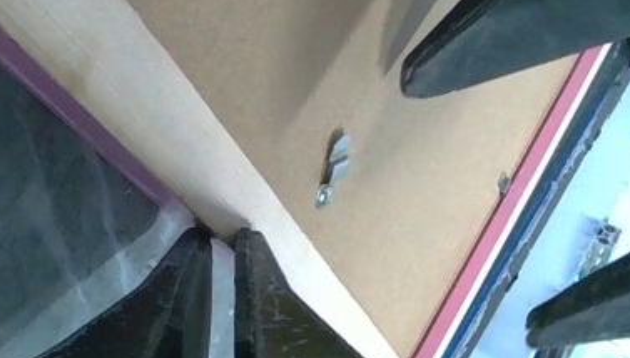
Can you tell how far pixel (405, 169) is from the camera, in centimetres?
24.4
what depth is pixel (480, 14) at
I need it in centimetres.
17.5
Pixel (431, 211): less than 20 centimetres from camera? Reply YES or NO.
NO
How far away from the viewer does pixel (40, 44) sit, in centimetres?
9.0
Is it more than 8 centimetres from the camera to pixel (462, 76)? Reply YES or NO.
YES
